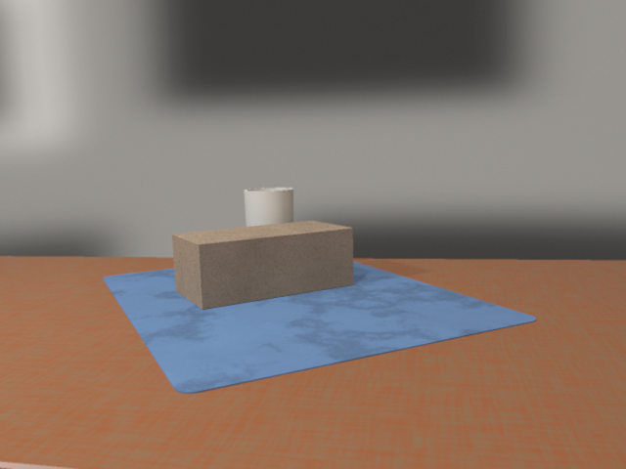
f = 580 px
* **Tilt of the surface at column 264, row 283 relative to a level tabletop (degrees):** 90
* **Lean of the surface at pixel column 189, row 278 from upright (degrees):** 0
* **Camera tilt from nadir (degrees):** 82
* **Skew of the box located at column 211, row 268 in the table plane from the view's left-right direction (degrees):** 29
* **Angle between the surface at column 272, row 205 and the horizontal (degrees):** 89
